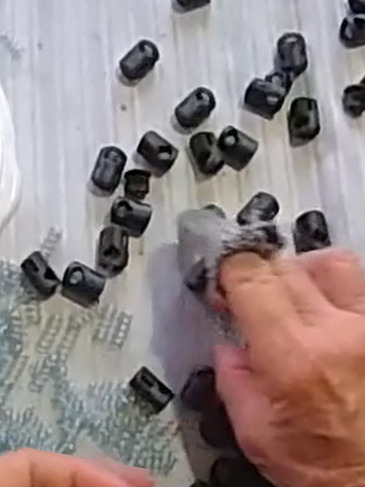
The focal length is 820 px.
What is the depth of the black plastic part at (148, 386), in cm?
37.2
